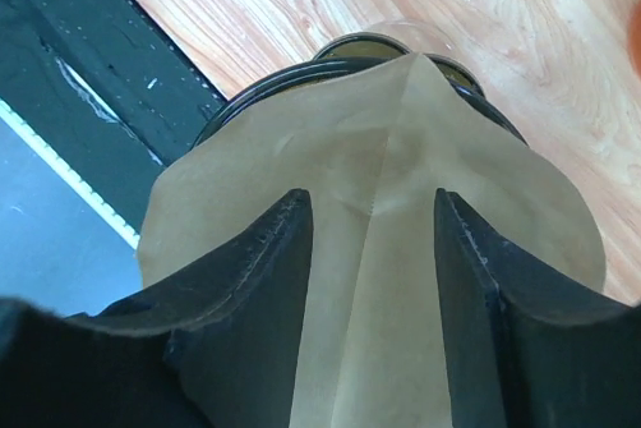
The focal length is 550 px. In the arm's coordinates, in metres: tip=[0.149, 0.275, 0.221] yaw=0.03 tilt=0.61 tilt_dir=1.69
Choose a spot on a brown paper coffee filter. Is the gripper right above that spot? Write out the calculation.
Brown paper coffee filter: at (386, 124)
Spot straight below the gripper: (350, 199)
Offset right in the image ≈ 0.010 m
Offset up in the image ≈ 0.022 m
Image right, in the arm's axes = (cos(yaw), sin(yaw)) = (cos(0.03), sin(0.03)) = (1.000, 0.030)
Image up, in the arm's axes = (-sin(yaw), cos(yaw)) = (-0.030, 1.000)
Move = offset right * image right + offset up * image up = 0.010 * (1.000, 0.030) + 0.022 * (-0.030, 1.000) = (0.009, 0.022) m
New position = tip + move = (0.149, 0.275) + (0.009, 0.022) = (0.158, 0.297) m
Distance to move = sqrt(0.009^2 + 0.022^2) = 0.024 m
Lined up (within 0.02 m)? 0.024 >= 0.02, so no
